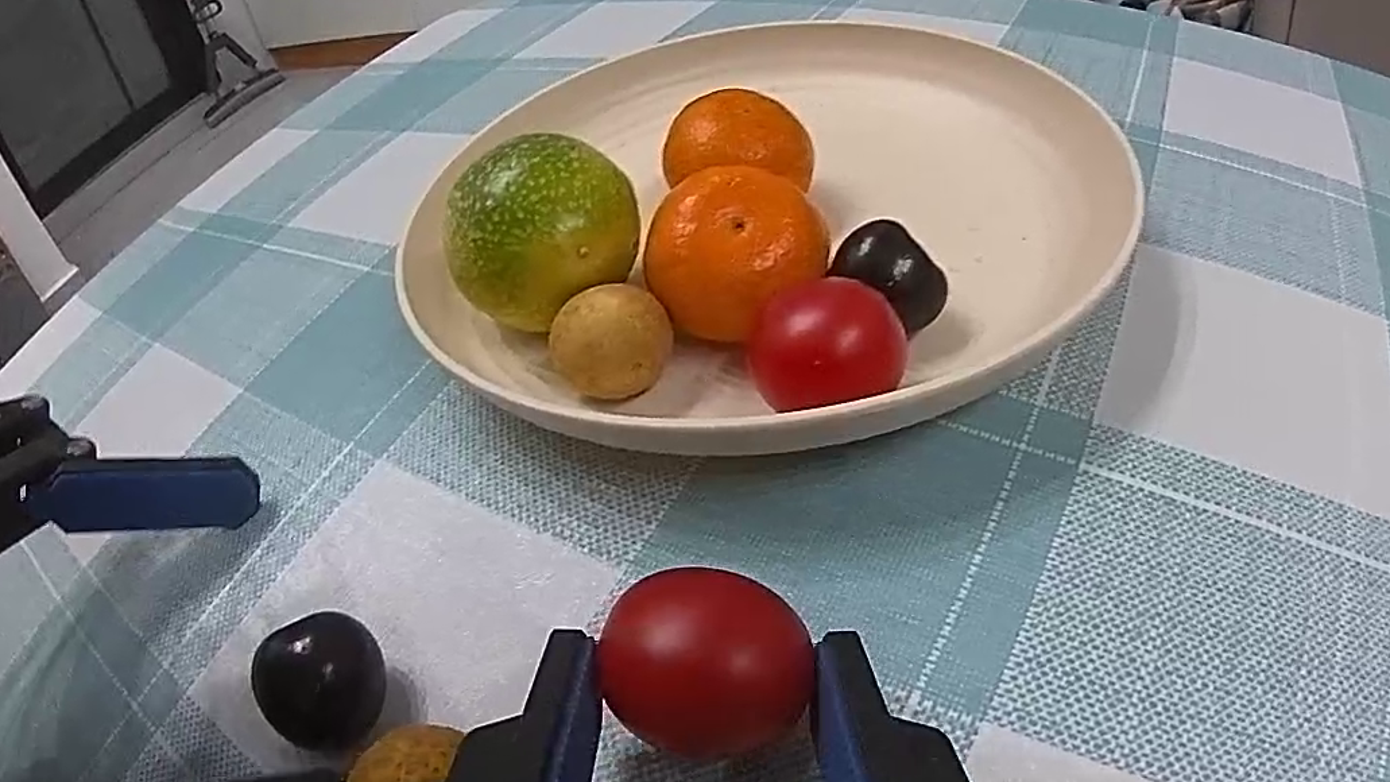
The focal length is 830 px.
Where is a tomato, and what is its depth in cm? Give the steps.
Position in the image: (705, 659)
Edges: (707, 568), (707, 761)
Apparent size = 761 - 568 = 193 px
True size ~ 2.8 cm
Depth = focal length * true size / apparent size = 830 * 2.8 / 193 = 12.0 cm
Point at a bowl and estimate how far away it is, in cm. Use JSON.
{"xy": [990, 233], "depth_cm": 21.2}
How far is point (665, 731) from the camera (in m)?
0.11
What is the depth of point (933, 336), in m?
0.19
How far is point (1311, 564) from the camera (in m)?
0.14
